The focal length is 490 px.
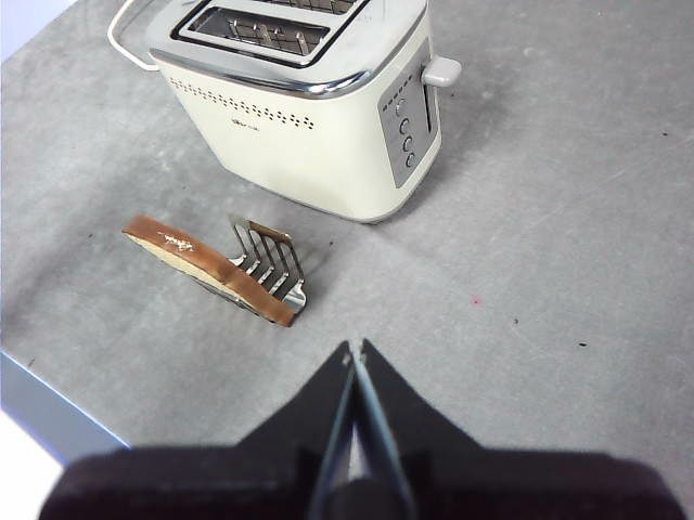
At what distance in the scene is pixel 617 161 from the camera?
476mm

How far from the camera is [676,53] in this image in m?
0.53

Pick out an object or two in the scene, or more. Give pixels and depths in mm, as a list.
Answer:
- bread (207, 267): 358 mm

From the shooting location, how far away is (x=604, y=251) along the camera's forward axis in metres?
0.43

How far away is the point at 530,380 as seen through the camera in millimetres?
387

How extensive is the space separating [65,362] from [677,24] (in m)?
0.76

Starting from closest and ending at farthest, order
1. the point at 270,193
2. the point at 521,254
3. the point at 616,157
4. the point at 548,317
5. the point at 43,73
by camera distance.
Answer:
the point at 548,317, the point at 521,254, the point at 616,157, the point at 270,193, the point at 43,73

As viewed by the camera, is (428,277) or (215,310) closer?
(428,277)

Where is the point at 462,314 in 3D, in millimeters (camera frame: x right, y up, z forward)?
(94, -50, 428)

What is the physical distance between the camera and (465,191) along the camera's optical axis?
1.633ft

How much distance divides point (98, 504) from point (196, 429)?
0.41 meters

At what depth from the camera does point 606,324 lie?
39.7 cm

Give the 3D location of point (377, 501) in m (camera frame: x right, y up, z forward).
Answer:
(0.004, -0.039, 0.078)

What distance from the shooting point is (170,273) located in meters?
0.52

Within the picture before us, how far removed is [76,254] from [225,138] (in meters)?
0.24

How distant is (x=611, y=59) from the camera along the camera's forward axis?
21.67 inches

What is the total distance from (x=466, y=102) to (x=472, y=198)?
0.14 meters

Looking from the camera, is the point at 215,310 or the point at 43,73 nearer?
the point at 215,310
